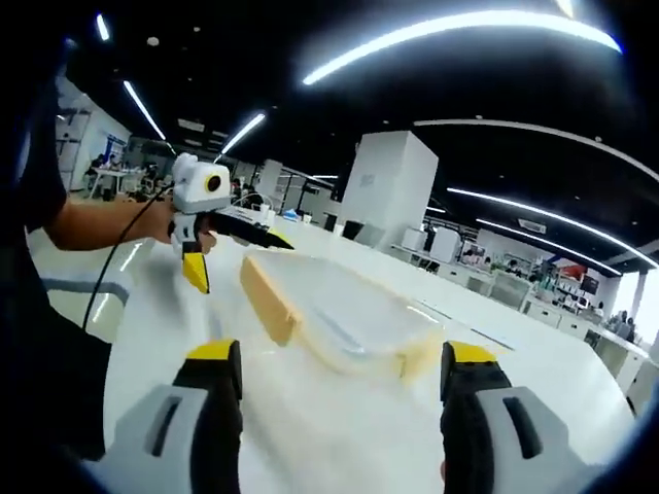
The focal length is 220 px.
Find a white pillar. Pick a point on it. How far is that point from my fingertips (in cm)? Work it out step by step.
Where the fingertips would meet: pixel (359, 339), depth ≈ 12.8 cm
White pillar: pixel (394, 169), depth ≈ 304.1 cm
Ahead = object depth - fingertip depth = 304.1 - 12.8 = 291.3 cm
Right of the fingertips ≈ 78.8 cm
Down from the fingertips ≈ -127.7 cm
Distance = sqrt(ahead^2 + right^2 + down^2) = sqrt(291.3^2 + 78.8^2 + (-127.7)^2) = 327.7 cm
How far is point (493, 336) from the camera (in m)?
0.371
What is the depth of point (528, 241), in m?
4.209
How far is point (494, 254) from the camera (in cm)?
473.9
